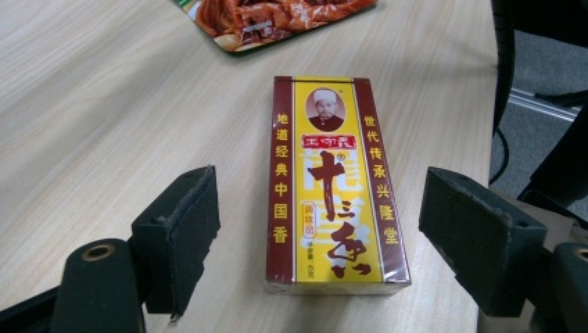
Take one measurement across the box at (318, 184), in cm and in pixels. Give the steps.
Actual size ~ 5.7 cm
Edge pixels: (269, 184), (391, 186)
Size in the image = sqrt((391 - 269)**2 + (186 - 184)**2) = 122 px
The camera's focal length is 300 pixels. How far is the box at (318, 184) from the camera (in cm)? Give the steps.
Distance = focal length * actual size / size in the image = 300 * 5.7 / 122 = 14.0 cm
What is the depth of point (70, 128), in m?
0.182
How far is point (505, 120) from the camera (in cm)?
107.1
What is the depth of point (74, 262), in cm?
6.0
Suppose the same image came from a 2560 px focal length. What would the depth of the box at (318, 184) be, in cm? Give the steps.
Distance = focal length * actual size / size in the image = 2560 * 5.7 / 122 = 119.6 cm
